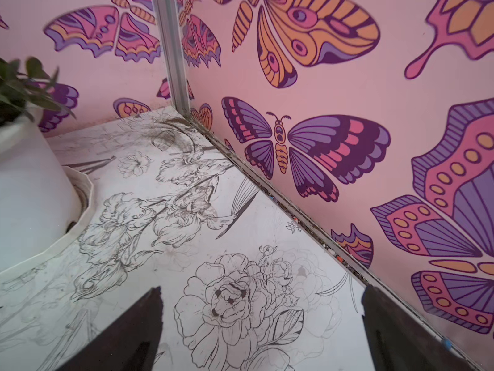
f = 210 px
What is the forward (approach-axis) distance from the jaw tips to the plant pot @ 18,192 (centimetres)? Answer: Approx. 10.9 centimetres.
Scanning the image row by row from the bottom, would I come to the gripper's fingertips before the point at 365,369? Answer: No.
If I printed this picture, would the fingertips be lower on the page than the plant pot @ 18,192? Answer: Yes.
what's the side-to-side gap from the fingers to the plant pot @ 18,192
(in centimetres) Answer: 23.4 centimetres left.
